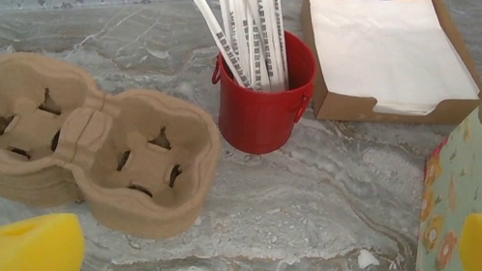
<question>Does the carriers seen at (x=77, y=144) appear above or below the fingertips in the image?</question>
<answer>above</answer>
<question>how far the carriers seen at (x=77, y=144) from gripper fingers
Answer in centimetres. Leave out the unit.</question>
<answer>24.6</answer>
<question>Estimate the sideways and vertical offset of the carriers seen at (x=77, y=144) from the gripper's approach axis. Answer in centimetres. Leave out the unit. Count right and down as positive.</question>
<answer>-14.8, 9.0</answer>
